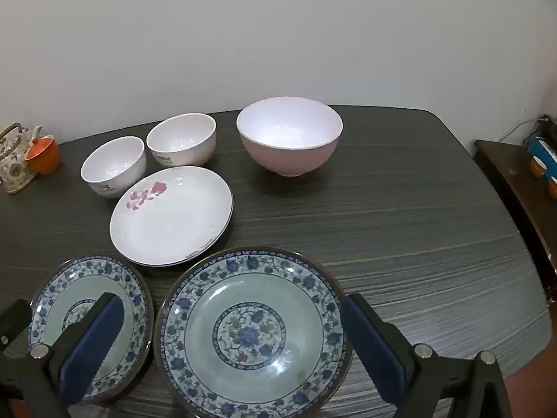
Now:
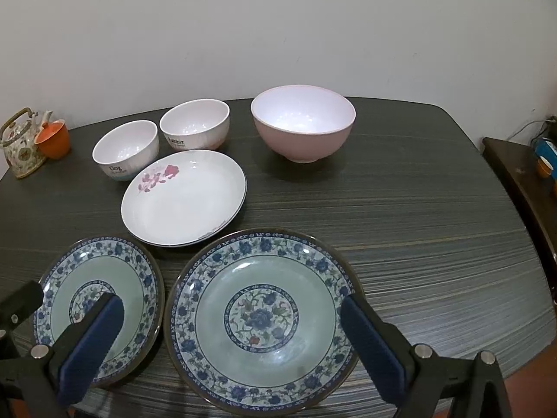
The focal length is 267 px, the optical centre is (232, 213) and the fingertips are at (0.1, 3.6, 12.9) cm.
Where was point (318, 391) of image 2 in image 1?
[306, 407]
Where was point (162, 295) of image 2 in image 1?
[151, 314]
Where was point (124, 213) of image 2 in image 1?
[112, 232]
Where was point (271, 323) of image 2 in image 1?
[259, 341]
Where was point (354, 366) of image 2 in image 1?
[342, 381]
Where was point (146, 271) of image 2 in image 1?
[136, 291]
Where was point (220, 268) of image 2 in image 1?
[208, 287]
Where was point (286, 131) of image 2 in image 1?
[271, 147]
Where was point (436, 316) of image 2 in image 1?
[425, 329]
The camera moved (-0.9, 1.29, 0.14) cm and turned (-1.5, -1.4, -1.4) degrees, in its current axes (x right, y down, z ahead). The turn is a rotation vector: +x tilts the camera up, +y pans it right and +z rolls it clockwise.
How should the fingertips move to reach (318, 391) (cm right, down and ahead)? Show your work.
In image 1: (306, 407)
Lens distortion: too large to triangulate
Estimated depth ≈ 18.3 cm
Right of the camera ≈ 7.3 cm
Down from the camera ≈ 15.3 cm
Offset = (right, down, depth) − fingertips = (7.3, 15.3, 18.3) − (0.1, 3.6, 12.9) = (7.2, 11.7, 5.4) cm
Is that point where the fingertips would close? no
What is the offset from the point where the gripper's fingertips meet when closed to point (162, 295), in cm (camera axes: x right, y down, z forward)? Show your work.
In image 1: (151, 314)
Lens distortion: too large to triangulate
Estimated depth ≈ 25.3 cm
Right of the camera ≈ -7.1 cm
Down from the camera ≈ 8.3 cm
Offset = (right, down, depth) − fingertips = (-7.1, 8.3, 25.3) − (0.1, 3.6, 12.9) = (-7.2, 4.7, 12.4) cm
Is that point where the fingertips would close? no
